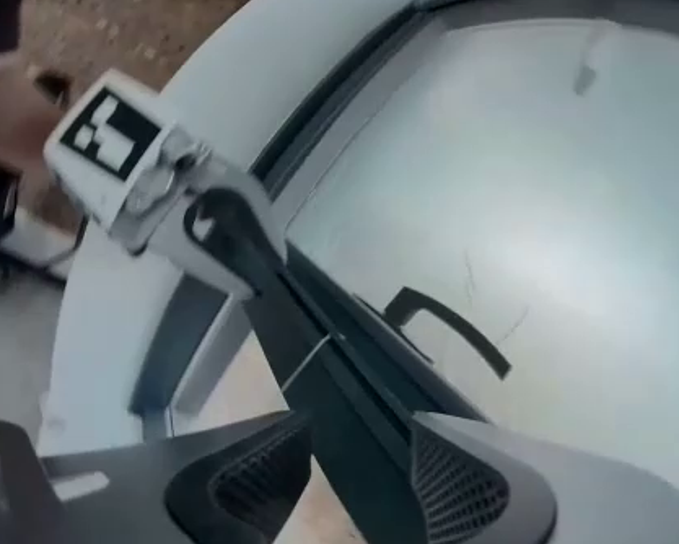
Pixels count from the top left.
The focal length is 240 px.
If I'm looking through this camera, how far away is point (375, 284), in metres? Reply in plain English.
Point (375, 284) appears at a camera distance of 0.306 metres.
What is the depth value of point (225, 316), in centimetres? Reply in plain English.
From where the picture was taken, point (225, 316) is about 57.3 centimetres away.
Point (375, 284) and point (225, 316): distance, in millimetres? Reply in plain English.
As the crow flies, point (375, 284) to point (225, 316) is 431 millimetres.
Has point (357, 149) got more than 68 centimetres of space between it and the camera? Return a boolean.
false
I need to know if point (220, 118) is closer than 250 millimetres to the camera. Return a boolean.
false
